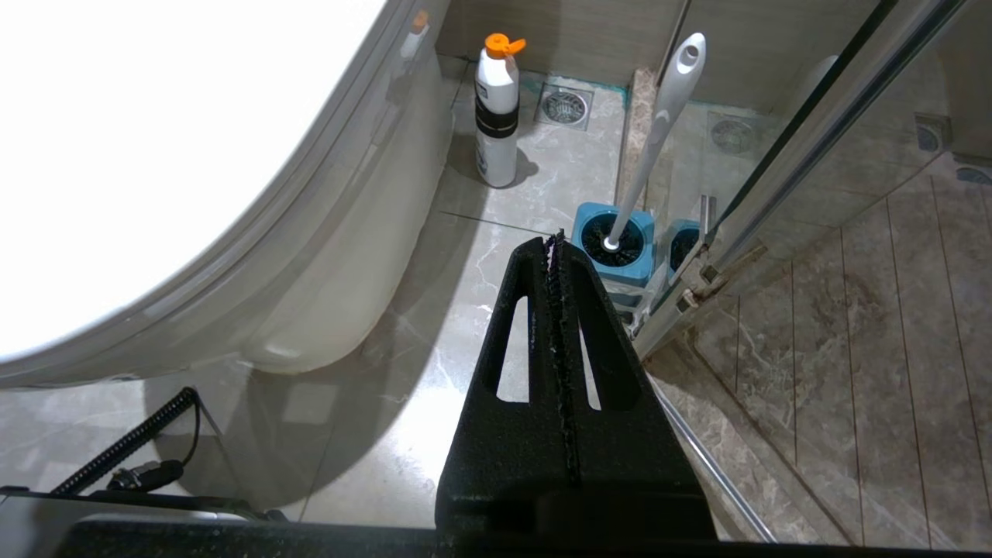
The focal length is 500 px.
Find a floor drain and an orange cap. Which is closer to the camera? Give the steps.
Floor drain: at (563, 105), depth ~ 87.2 cm
Orange cap: at (501, 49), depth ~ 59.2 cm
Depths: 59.2 < 87.2
Closer to the camera: orange cap
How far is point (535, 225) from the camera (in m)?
0.771
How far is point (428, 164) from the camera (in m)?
0.772
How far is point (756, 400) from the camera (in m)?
0.629
